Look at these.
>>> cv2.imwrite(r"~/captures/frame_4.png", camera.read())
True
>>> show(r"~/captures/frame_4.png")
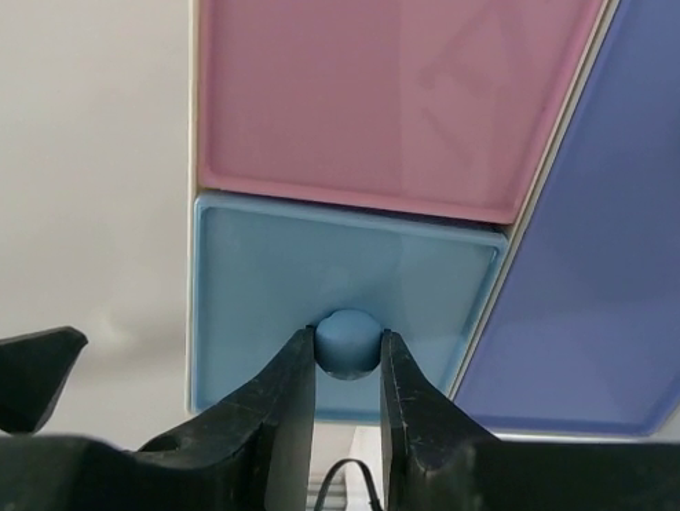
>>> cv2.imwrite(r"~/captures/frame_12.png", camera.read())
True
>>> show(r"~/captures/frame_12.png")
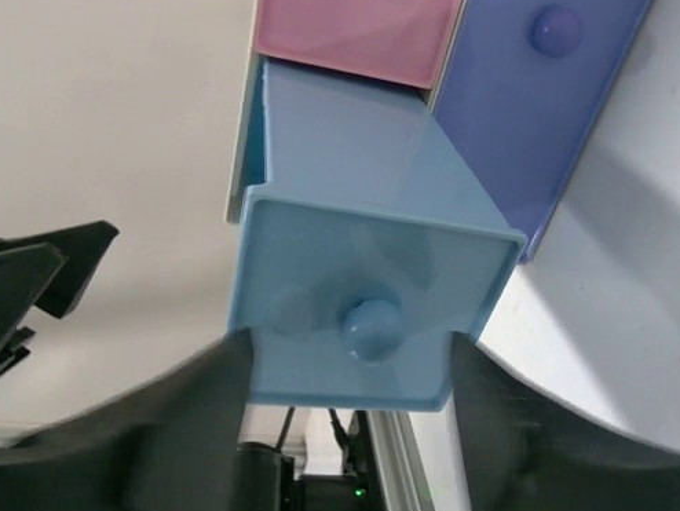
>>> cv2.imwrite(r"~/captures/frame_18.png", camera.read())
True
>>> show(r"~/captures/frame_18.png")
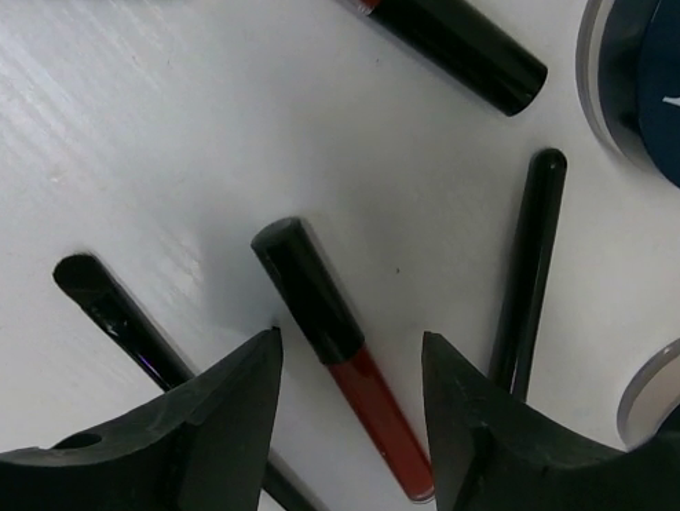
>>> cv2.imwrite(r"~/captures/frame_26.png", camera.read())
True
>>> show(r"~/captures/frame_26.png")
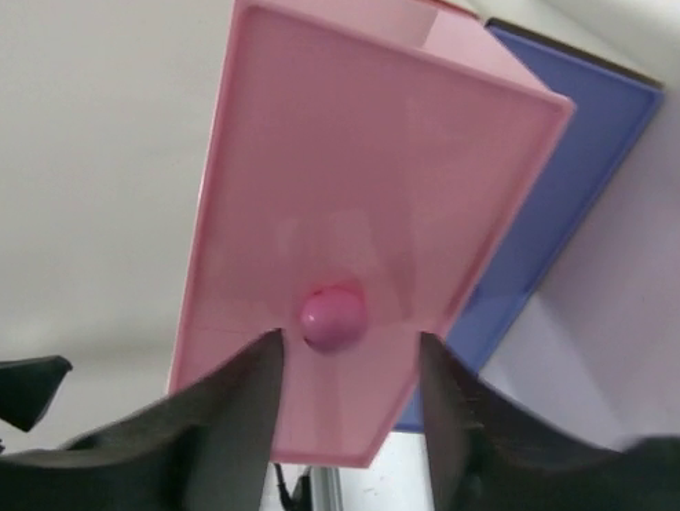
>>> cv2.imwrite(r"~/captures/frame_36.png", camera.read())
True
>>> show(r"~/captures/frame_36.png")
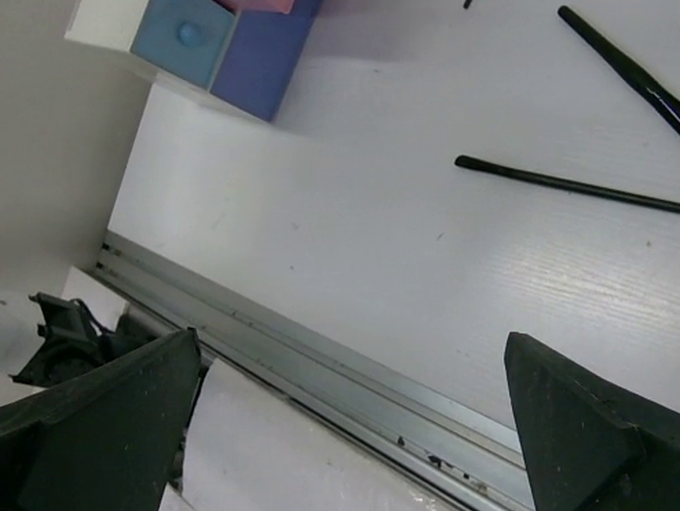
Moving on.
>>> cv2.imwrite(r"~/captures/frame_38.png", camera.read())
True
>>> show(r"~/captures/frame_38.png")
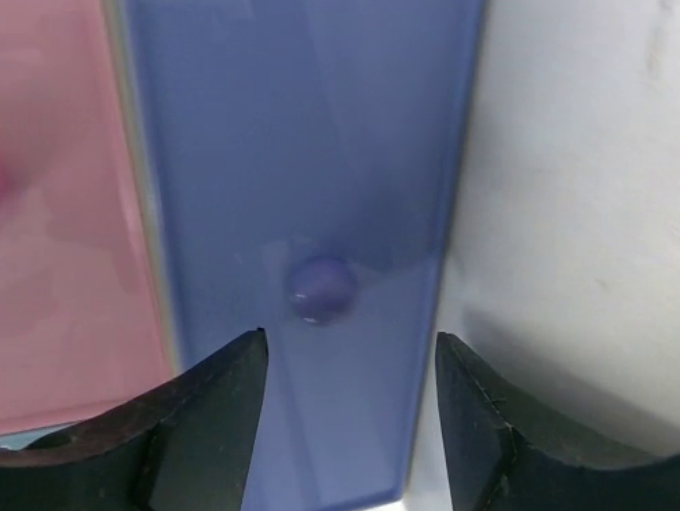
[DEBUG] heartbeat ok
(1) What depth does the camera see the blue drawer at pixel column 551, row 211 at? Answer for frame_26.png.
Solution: 240 millimetres
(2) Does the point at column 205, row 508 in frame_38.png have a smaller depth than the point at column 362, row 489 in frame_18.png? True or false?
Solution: true
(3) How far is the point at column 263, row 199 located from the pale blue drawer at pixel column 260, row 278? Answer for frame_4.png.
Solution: 22 millimetres
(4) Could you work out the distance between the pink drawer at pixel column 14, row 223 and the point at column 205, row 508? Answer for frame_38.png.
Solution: 75 millimetres
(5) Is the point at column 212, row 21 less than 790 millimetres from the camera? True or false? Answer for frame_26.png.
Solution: true
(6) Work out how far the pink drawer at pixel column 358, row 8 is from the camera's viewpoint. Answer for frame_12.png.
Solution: 212 millimetres
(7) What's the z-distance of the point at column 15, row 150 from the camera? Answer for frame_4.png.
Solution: 502 millimetres
